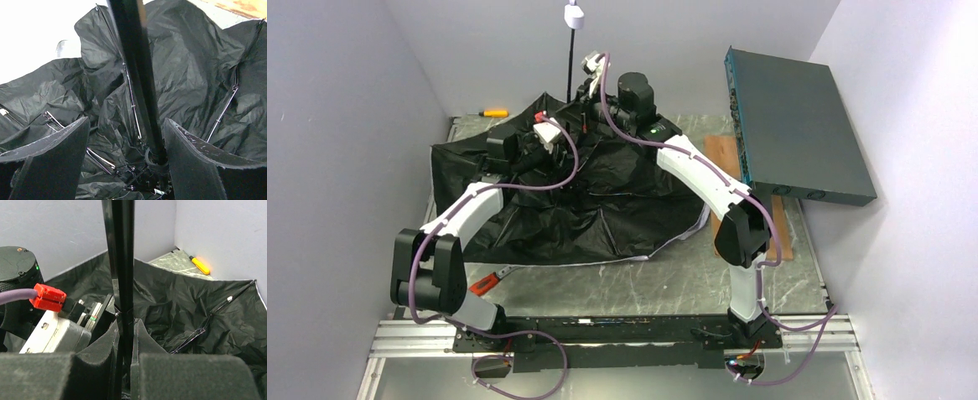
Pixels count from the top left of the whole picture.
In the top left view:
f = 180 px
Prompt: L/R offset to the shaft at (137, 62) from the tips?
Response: Close to 0.3 inches right.

